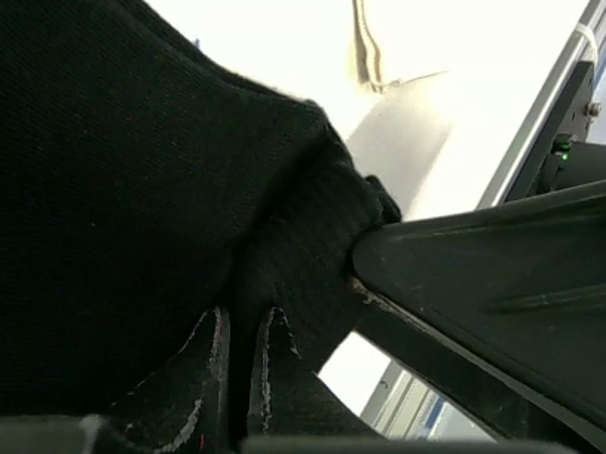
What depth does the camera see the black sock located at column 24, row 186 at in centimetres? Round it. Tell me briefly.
Depth: 10 centimetres.
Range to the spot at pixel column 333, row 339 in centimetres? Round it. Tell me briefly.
Depth: 16 centimetres.
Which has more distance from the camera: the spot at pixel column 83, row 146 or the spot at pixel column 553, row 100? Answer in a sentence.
The spot at pixel column 553, row 100 is deeper.
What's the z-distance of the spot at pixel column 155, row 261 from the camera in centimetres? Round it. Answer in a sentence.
That's 13 centimetres.
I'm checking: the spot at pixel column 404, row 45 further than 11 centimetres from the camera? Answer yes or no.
Yes.
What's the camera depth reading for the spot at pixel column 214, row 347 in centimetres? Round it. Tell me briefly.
11 centimetres from the camera.
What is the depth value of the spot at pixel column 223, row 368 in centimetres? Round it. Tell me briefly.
10 centimetres.
